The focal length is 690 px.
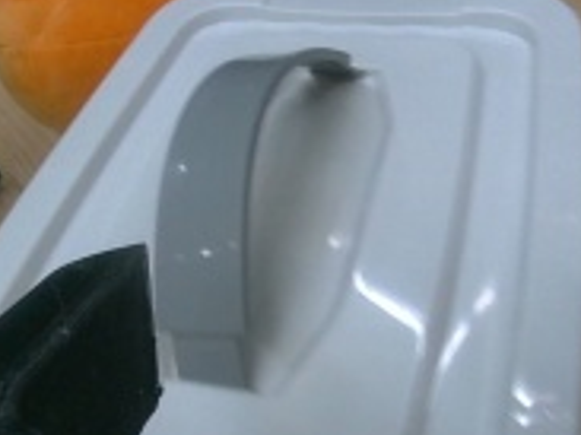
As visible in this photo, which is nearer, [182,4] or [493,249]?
[493,249]

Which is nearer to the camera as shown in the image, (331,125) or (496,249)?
(496,249)

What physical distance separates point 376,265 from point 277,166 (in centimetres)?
4.5

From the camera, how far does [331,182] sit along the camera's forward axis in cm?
20.7

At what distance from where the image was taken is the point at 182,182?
172mm

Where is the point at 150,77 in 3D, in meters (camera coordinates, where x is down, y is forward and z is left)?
(-0.052, 0.269, 0.052)

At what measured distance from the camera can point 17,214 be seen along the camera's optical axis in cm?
22.6

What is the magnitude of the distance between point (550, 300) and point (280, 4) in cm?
17.7

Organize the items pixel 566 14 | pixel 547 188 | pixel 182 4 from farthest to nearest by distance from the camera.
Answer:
pixel 182 4 > pixel 566 14 > pixel 547 188

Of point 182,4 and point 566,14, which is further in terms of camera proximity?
point 182,4

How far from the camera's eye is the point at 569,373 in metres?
0.150

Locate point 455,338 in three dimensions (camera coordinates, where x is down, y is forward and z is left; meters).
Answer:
(0.030, 0.167, -0.041)

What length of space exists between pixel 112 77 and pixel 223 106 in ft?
0.332

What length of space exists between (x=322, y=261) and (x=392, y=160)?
0.143ft

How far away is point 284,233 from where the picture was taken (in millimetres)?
195

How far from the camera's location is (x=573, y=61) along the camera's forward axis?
223 millimetres

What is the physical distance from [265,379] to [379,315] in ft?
0.108

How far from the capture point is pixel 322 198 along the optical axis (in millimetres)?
203

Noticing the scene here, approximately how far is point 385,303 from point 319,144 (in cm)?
6.1

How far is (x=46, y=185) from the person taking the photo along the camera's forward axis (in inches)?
9.20

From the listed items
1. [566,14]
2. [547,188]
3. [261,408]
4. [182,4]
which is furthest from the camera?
[182,4]

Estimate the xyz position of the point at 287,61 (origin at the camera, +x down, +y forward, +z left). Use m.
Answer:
(-0.044, 0.202, 0.000)

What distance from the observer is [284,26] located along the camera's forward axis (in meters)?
0.284
